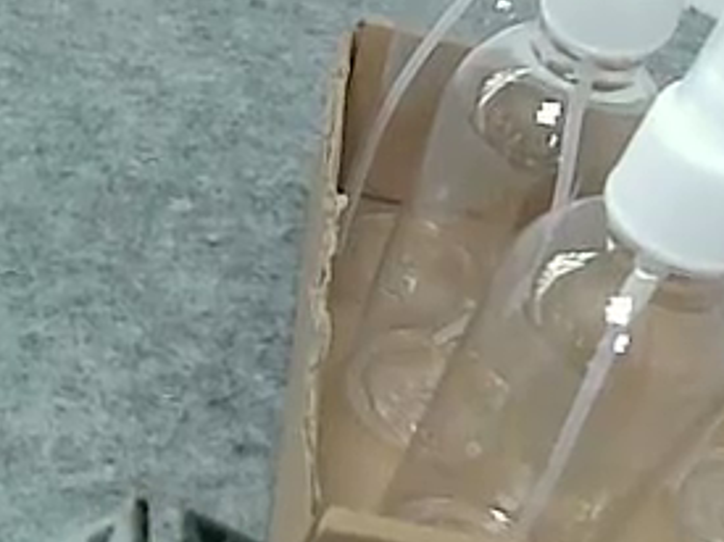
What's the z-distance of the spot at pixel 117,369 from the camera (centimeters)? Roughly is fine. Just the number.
24

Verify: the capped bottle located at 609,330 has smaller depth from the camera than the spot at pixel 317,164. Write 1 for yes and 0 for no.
1

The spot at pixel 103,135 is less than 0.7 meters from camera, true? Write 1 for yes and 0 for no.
1

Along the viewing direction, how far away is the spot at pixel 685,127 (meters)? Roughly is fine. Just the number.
0.16

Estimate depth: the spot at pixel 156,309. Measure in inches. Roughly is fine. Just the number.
10

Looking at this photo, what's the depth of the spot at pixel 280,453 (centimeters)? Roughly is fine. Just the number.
23

